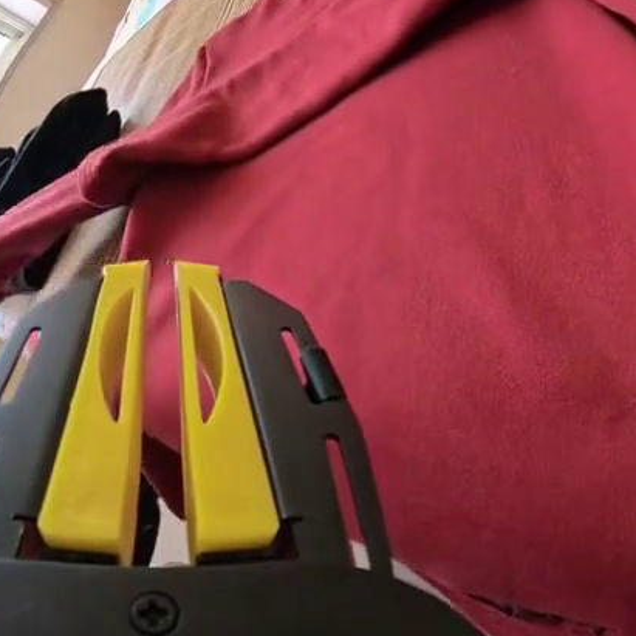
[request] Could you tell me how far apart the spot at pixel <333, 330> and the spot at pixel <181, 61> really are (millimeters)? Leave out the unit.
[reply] 566
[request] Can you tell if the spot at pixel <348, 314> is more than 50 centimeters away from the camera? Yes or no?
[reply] no
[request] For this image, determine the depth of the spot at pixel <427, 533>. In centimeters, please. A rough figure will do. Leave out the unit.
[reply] 15
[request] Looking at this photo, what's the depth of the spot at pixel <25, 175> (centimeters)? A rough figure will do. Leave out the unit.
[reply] 53
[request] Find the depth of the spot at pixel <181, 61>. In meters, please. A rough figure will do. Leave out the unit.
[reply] 0.56
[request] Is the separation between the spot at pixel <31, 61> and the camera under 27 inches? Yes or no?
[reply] no
